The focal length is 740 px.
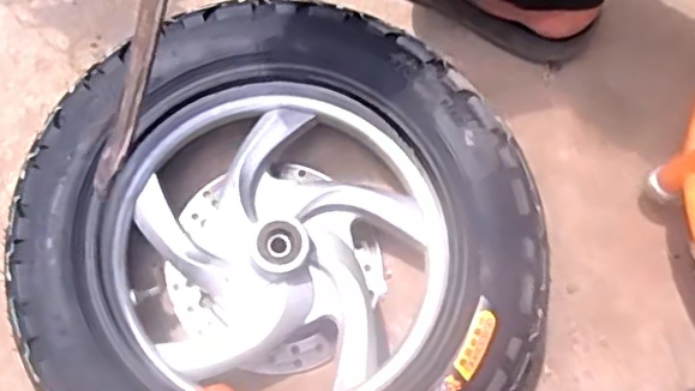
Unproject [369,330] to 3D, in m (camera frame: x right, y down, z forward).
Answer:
(0.015, 0.101, 0.556)

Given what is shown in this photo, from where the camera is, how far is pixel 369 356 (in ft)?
1.804

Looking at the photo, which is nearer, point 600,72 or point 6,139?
point 6,139

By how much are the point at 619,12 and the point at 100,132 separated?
0.491 meters

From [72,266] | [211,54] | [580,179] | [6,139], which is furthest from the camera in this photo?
[580,179]

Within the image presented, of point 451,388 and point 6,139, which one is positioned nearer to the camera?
point 451,388

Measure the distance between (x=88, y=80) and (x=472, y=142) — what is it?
0.285 meters

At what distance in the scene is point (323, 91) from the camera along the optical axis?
0.575m

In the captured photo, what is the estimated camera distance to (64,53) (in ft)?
2.094

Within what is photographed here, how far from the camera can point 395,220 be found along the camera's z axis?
572mm

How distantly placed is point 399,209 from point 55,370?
0.899 ft

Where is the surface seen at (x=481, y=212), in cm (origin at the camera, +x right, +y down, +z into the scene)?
(9.1, 1.3, 53.1)

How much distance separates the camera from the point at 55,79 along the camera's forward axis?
0.631 m

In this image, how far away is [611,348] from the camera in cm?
64.5

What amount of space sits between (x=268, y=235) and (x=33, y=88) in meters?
0.266

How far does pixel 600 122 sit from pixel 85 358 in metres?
0.484

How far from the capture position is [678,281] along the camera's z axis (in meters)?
0.662

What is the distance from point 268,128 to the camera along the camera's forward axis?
579 mm

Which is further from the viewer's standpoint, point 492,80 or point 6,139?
point 492,80

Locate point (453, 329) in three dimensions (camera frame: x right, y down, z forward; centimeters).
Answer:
(7.2, 9.4, 52.6)

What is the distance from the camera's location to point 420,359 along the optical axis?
0.532 m

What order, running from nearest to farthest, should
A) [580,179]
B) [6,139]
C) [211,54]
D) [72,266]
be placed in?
1. [72,266]
2. [211,54]
3. [6,139]
4. [580,179]

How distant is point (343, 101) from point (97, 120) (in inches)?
7.25
